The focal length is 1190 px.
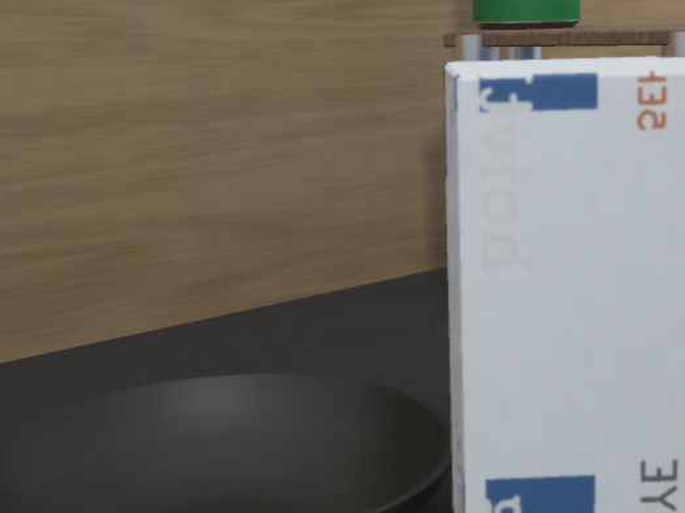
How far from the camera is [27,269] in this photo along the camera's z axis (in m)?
0.660

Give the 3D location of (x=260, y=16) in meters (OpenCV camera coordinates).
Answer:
(-0.049, -0.144, 0.723)

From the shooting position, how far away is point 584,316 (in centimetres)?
24.5

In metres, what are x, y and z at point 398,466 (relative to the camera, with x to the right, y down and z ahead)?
(0.020, 0.077, 0.432)

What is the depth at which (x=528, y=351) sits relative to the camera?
0.247 m

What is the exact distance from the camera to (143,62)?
683mm

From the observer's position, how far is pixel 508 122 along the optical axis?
238mm

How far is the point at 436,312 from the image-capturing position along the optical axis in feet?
2.354

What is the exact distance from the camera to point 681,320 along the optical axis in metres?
0.245

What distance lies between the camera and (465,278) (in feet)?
0.803

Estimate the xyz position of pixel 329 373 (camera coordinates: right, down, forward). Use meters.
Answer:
(-0.006, 0.060, 0.609)

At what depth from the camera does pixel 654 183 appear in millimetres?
239
